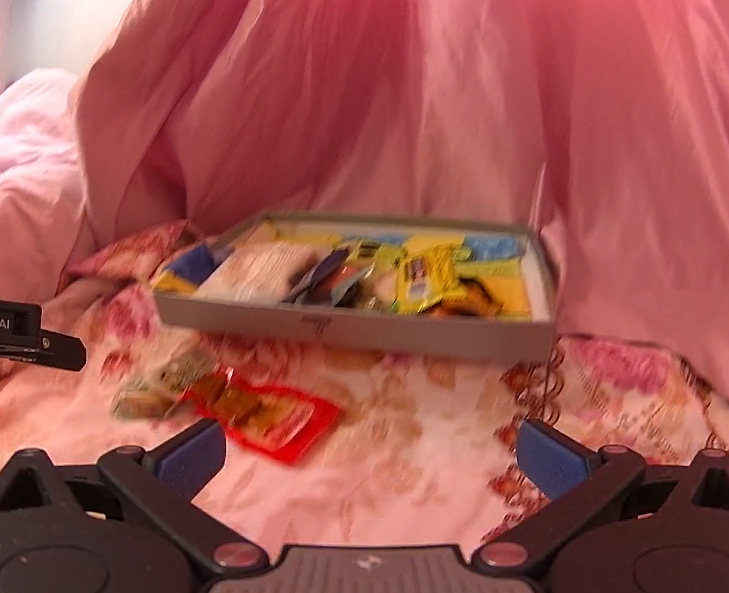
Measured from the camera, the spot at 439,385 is 356 millimeters away.
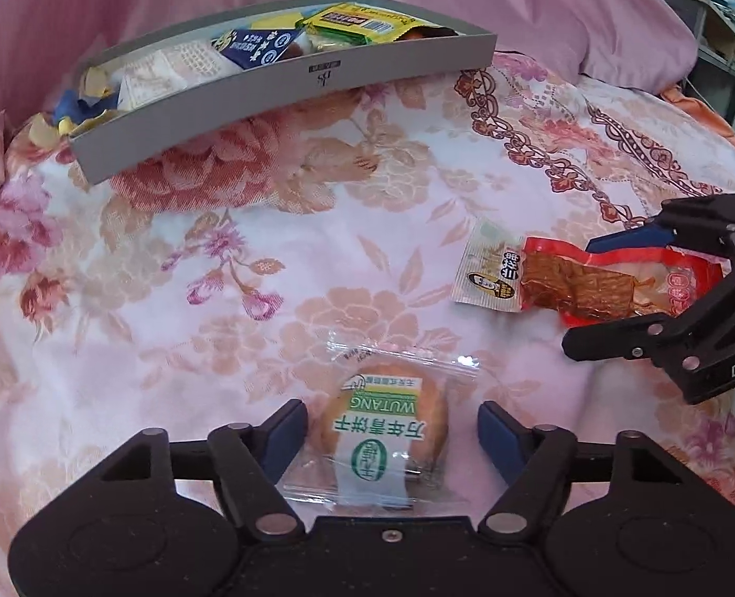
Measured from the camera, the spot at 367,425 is 128 millimeters away.
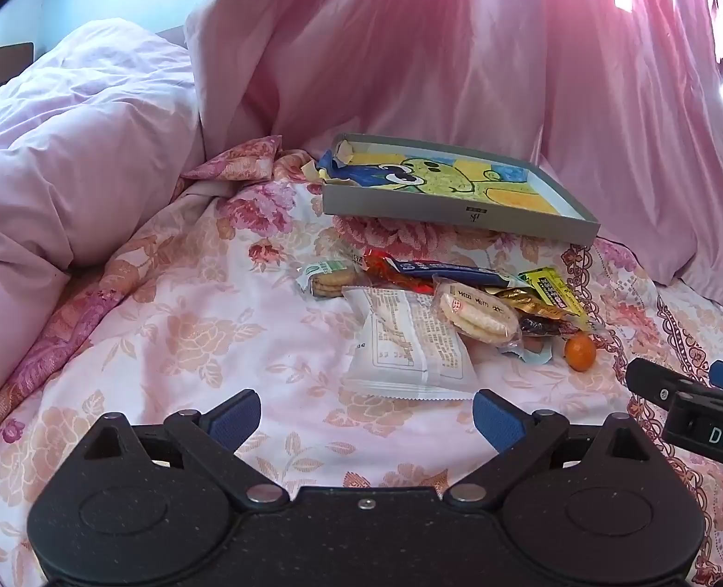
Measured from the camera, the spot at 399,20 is 534 millimeters away.
